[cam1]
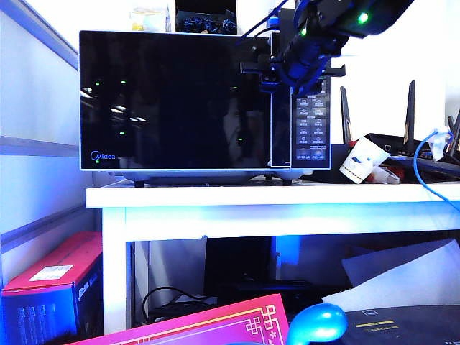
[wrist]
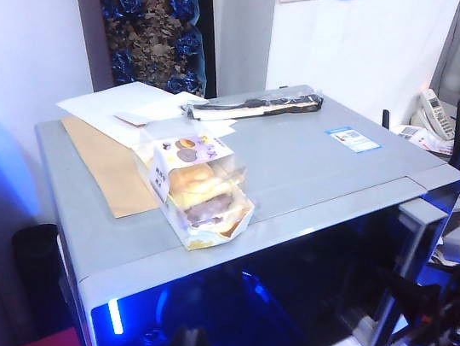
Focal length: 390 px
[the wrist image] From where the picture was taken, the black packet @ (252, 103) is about 57.8 centimetres away.
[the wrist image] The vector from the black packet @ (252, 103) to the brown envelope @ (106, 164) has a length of 24.5 centimetres.
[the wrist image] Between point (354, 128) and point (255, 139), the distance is 15.1 centimetres.
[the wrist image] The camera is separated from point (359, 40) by 88.7 centimetres.
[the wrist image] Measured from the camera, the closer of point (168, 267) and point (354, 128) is point (168, 267).
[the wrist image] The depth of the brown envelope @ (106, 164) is 42.8 centimetres.
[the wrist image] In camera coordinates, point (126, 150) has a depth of 45.6 centimetres.
